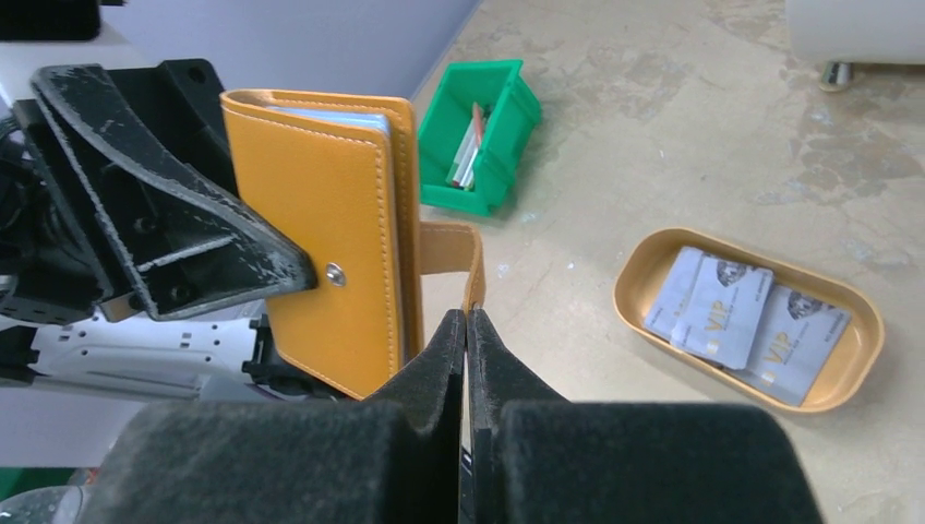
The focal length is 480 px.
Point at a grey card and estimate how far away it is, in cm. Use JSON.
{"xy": [801, 328], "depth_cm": 37.4}
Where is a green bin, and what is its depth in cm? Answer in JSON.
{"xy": [487, 82], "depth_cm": 59.7}
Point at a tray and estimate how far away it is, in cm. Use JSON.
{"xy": [855, 352], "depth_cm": 35.1}
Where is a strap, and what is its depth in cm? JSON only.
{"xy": [451, 239], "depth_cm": 16.4}
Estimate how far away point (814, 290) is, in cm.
37.4
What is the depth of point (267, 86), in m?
0.675
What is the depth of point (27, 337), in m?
0.438
